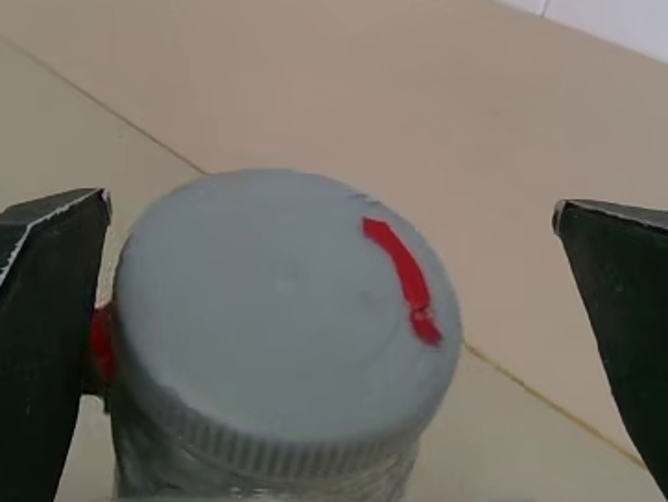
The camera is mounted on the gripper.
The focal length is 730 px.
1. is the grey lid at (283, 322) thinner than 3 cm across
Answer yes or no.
No
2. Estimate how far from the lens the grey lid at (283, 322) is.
80 mm
